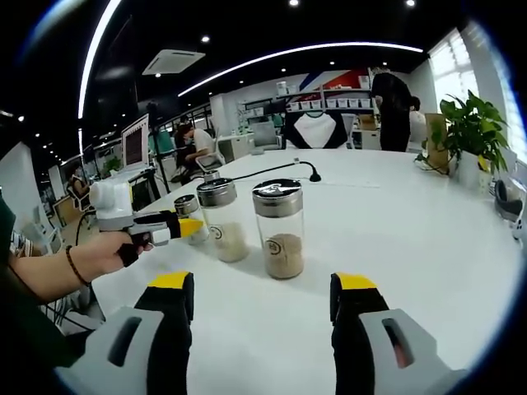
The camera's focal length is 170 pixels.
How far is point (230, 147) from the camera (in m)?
3.486
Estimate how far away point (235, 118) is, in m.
5.737
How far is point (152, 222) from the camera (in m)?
0.237
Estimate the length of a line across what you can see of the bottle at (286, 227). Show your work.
True size ≈ 4.9 cm
Opposite edges: (259, 232), (303, 225)
Size in pixels = sqrt((303 - 259)^2 + (232 - 225)^2) = 45 px
